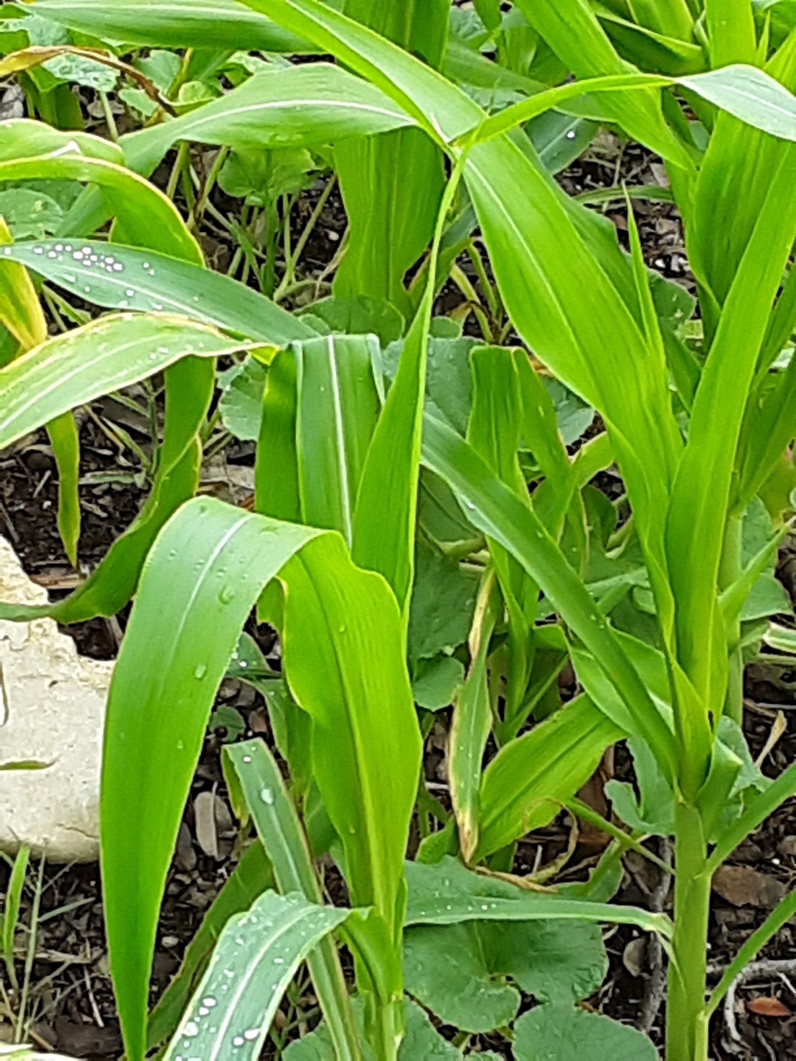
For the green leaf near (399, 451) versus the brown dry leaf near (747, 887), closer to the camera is the green leaf.
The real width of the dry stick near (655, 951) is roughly 0.01 m.
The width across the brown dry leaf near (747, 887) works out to 0.03 m.
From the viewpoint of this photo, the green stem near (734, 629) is 1.17 m away.
